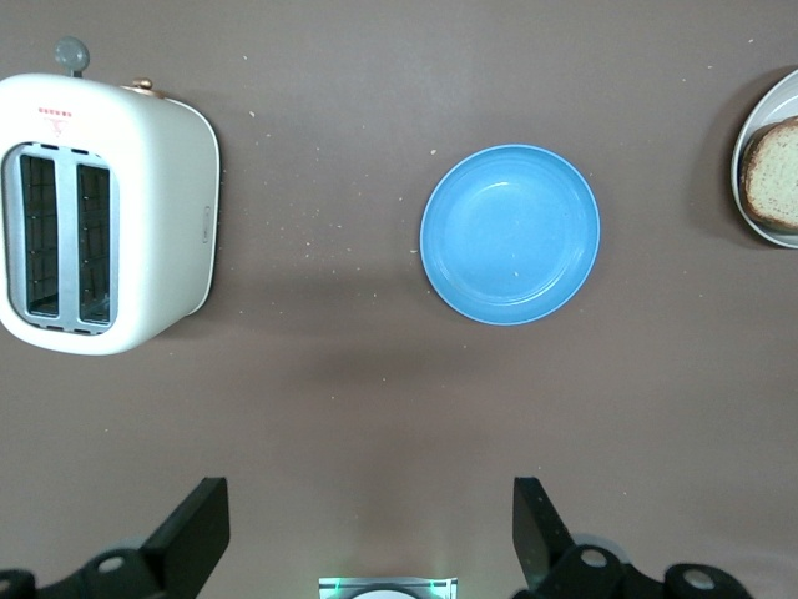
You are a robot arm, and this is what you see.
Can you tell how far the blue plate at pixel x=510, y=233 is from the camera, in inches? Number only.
21.5
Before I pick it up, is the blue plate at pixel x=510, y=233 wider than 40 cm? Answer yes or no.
no
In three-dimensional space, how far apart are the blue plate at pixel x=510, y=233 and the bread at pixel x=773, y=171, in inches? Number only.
10.8
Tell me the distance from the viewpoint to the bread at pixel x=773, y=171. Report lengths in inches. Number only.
19.6
